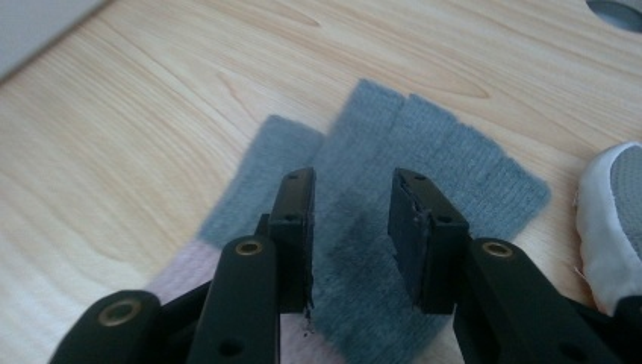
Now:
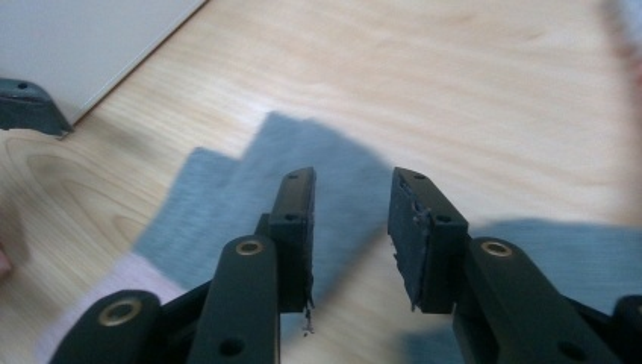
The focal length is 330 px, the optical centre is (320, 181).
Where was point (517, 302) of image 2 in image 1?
on the gripper
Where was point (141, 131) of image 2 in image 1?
out of view
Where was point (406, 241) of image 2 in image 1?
on the gripper
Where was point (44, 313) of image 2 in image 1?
out of view
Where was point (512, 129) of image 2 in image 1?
out of view
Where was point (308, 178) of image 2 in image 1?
on the gripper
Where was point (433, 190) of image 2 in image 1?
on the gripper
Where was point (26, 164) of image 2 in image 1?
out of view
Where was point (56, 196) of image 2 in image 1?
out of view
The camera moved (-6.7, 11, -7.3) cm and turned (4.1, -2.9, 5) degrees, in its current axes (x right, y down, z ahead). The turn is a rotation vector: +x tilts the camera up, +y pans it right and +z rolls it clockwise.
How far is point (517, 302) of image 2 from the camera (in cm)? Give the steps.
Match in image 1: it moves with the camera, so can't triangulate
Depth ≈ 5.3 cm
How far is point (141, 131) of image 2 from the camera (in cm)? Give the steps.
Match in image 1: out of view, so can't triangulate
Depth ≈ 20.8 cm
